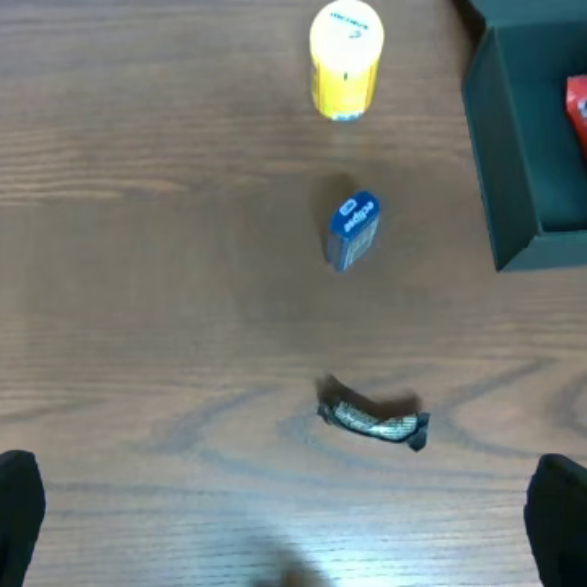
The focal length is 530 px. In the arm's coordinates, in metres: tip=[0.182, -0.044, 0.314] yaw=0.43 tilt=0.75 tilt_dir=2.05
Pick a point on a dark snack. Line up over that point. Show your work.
Dark snack: pixel (379, 421)
Spot straight below the gripper: (294, 461)
Gap right in the picture ≈ 0.061 m
Gap up in the picture ≈ 0.028 m
Picture right, in the arm's axes = (cos(yaw), sin(yaw)) = (cos(0.43), sin(0.43)) = (0.909, 0.417)
Picture up, in the arm's axes = (-sin(yaw), cos(yaw)) = (-0.417, 0.909)
Move = gap right * picture right + gap up * picture up = 0.061 * (0.909, 0.417) + 0.028 * (-0.417, 0.909) = (0.044, 0.051) m
New position = tip + move = (0.182, -0.044) + (0.044, 0.051) = (0.226, 0.007) m
Distance to move = sqrt(0.044^2 + 0.051^2) = 0.067 m
Lined up to begin with (within 0.02 m)? 0.067 >= 0.02, so no
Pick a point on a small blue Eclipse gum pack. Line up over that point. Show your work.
Small blue Eclipse gum pack: pixel (353, 222)
Spot straight below the gripper: (294, 461)
Gap right in the picture ≈ 0.042 m
Gap up in the picture ≈ 0.161 m
Picture right, in the arm's axes = (cos(yaw), sin(yaw)) = (cos(0.43), sin(0.43)) = (0.909, 0.417)
Picture up, in the arm's axes = (-sin(yaw), cos(yaw)) = (-0.417, 0.909)
Move = gap right * picture right + gap up * picture up = 0.042 * (0.909, 0.417) + 0.161 * (-0.417, 0.909) = (-0.029, 0.164) m
New position = tip + move = (0.182, -0.044) + (-0.029, 0.164) = (0.153, 0.120) m
Distance to move = sqrt((-0.029)^2 + 0.164^2) = 0.167 m
Lined up to begin with (within 0.02 m)? 0.167 >= 0.02, so no
